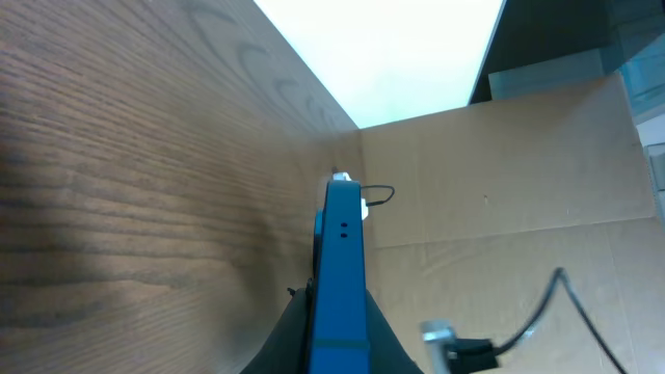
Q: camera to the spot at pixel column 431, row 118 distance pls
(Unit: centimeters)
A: It's about 109.9 centimeters away.
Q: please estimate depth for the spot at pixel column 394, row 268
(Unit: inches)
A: It's 43.5 inches away.
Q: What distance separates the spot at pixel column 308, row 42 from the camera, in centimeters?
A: Approximately 58.4 centimeters.
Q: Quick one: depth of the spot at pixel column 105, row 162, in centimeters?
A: Looks like 20.7 centimeters.
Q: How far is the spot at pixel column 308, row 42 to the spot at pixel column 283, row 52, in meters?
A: It's about 0.063 meters.
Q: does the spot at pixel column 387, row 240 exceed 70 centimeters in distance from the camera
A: Yes.
